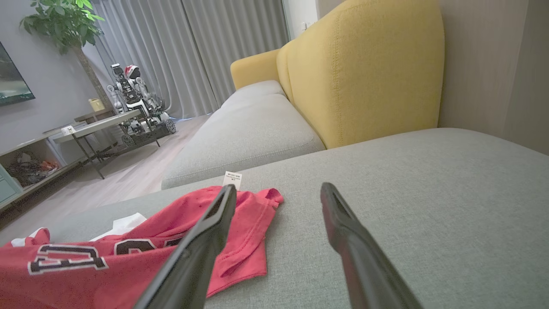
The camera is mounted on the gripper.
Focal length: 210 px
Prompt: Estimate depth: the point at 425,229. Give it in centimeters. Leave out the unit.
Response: 23.2

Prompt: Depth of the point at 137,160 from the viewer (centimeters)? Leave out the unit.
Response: 218.7

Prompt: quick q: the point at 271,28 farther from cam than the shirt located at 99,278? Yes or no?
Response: Yes.

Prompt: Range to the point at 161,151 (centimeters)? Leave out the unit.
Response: 224.0

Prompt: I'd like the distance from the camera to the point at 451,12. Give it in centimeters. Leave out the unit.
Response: 46.7

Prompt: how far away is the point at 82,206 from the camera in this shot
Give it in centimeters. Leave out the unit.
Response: 148.0

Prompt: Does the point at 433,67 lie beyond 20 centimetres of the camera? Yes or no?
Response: Yes.

